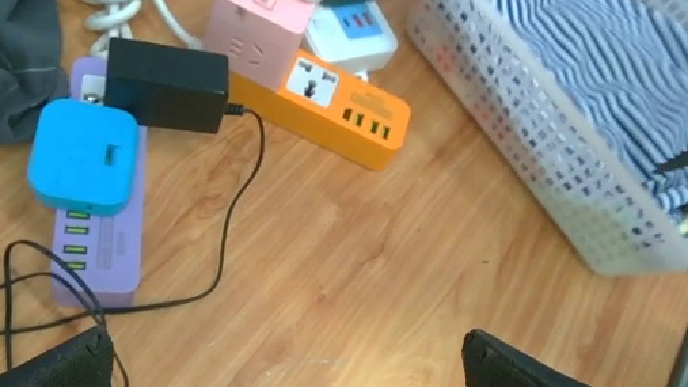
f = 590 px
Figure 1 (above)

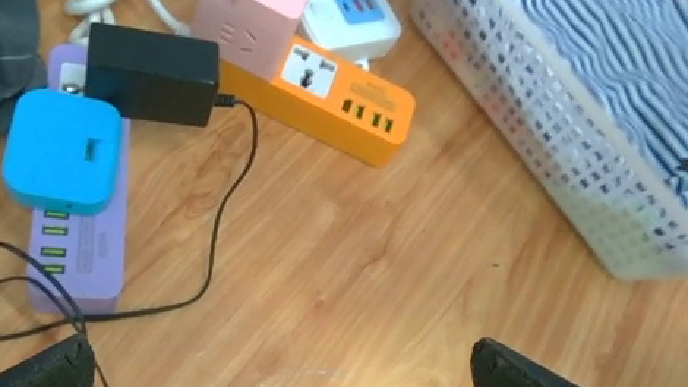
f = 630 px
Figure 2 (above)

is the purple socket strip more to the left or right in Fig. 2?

left

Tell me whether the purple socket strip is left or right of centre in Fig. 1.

left

